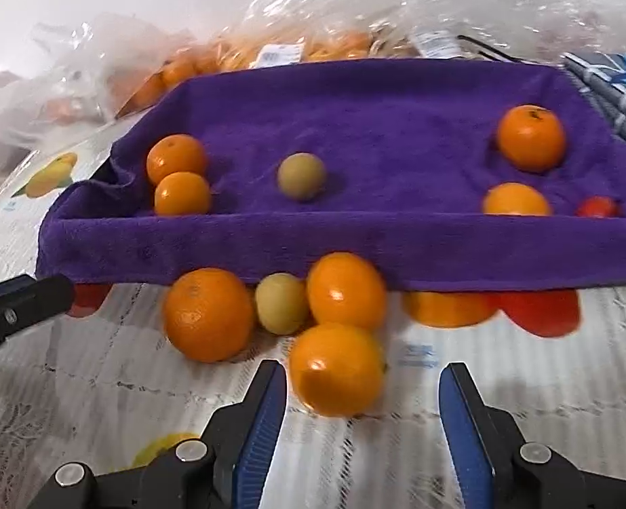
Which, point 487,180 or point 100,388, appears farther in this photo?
point 487,180

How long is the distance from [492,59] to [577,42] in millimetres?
113

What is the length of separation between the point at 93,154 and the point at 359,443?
360mm

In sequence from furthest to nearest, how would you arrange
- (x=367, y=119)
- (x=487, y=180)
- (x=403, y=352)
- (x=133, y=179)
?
(x=367, y=119)
(x=133, y=179)
(x=487, y=180)
(x=403, y=352)

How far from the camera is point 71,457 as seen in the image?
0.478 feet

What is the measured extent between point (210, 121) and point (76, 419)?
0.832ft

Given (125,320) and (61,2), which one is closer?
(125,320)

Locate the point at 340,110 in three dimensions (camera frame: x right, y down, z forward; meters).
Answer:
(0.020, -0.113, 0.316)

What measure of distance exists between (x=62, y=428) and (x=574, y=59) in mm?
402

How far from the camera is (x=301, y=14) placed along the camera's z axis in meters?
0.402

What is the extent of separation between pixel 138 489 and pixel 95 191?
0.215m

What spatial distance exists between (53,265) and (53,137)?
0.963 feet

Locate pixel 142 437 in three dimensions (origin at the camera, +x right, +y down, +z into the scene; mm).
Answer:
(-72, 74, 151)

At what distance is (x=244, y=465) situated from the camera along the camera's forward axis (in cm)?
7.6

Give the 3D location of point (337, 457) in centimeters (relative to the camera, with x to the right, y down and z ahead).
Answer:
(0.7, 7.1, 13.5)

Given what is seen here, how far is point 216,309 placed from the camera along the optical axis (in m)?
0.161

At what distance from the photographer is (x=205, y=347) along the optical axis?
6.32 inches

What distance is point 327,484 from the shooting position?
12.8cm

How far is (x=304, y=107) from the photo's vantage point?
0.328m

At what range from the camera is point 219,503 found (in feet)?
0.225

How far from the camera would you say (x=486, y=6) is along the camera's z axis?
0.347 metres

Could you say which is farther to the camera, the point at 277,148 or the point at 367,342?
the point at 277,148

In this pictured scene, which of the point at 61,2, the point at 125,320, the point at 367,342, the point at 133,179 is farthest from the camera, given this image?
the point at 61,2
